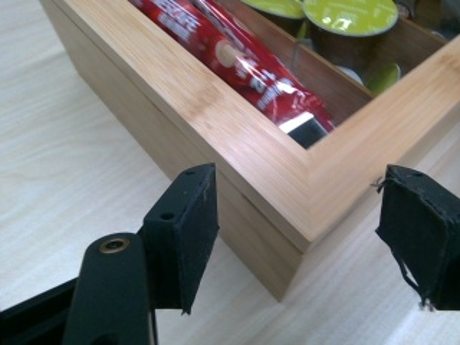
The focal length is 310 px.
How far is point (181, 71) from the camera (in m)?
0.126
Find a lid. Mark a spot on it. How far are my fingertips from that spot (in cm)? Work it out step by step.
Where the fingertips would meet: pixel (301, 193), depth ≈ 11.4 cm
Lid: pixel (360, 17), depth ≈ 16.9 cm
Ahead = object depth - fingertip depth = 16.9 - 11.4 = 5.5 cm
Right of the fingertips ≈ 3.7 cm
Down from the fingertips ≈ -9.2 cm
Straight-line distance = √(ahead² + right² + down²) = √(5.5² + 3.7² + (-9.2)²) = 11.3 cm
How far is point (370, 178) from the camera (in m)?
0.100
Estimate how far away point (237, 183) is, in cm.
10.7
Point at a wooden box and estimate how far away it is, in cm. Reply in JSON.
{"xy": [292, 187], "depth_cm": 10.1}
